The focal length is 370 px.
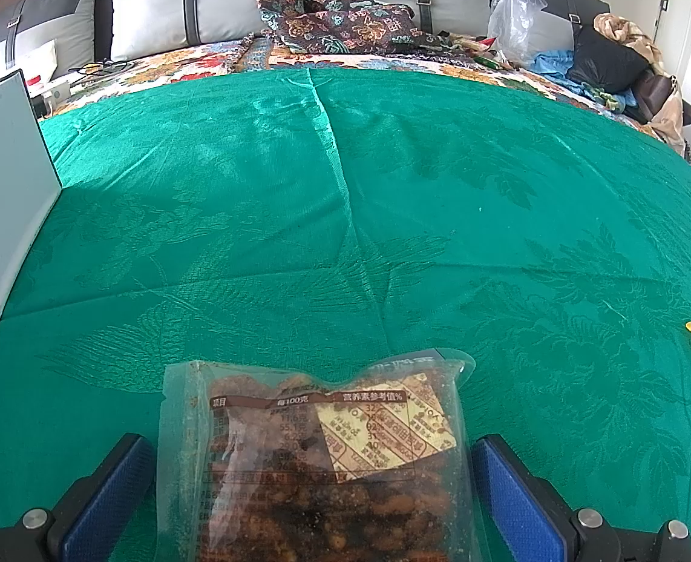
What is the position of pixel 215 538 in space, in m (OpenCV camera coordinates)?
(-0.031, 0.063, 0.071)

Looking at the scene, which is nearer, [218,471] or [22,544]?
[22,544]

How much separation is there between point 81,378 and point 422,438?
125mm

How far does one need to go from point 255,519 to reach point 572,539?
74mm

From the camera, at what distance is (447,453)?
9.1 cm

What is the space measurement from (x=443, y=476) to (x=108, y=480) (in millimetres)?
88

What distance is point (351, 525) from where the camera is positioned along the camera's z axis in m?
0.076

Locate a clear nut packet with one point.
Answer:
[324, 508]

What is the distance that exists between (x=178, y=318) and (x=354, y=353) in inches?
2.77

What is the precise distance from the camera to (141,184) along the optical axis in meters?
0.205

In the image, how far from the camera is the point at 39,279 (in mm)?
147

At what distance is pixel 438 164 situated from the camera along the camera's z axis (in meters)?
0.237

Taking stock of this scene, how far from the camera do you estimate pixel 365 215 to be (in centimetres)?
18.9

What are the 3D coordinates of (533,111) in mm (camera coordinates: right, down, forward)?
(228, -210, 376)

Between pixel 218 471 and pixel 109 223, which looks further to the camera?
pixel 109 223

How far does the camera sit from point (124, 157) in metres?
0.232

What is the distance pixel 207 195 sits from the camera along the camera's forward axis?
0.196 m

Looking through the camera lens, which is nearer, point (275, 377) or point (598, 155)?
point (275, 377)
